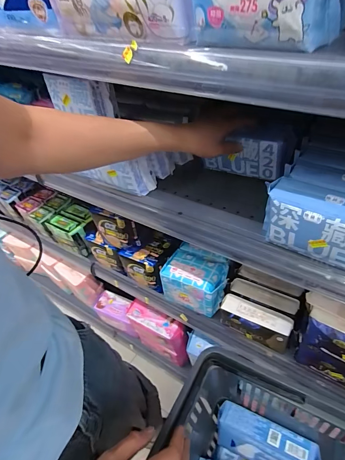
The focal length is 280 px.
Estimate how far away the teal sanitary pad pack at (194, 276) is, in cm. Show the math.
Edges: (161, 269), (224, 296)
True size ~ 16.7 cm
Apparent size = sqrt((224 - 161)**2 + (296 - 269)**2) = 69 px
Distance from the camera = focal length * true size / apparent size = 280 * 16.7 / 69 = 67.8 cm
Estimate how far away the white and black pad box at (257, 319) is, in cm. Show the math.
Edges: (220, 308), (289, 336)
True size ~ 16.3 cm
Apparent size = sqrt((289 - 220)**2 + (336 - 308)**2) = 74 px
Distance from the camera = focal length * true size / apparent size = 280 * 16.3 / 74 = 61.7 cm
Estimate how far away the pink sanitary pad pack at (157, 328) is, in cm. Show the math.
Edges: (126, 312), (186, 348)
True size ~ 22.5 cm
Apparent size = sqrt((186 - 126)**2 + (348 - 312)**2) = 70 px
Distance from the camera = focal length * true size / apparent size = 280 * 22.5 / 70 = 90.0 cm
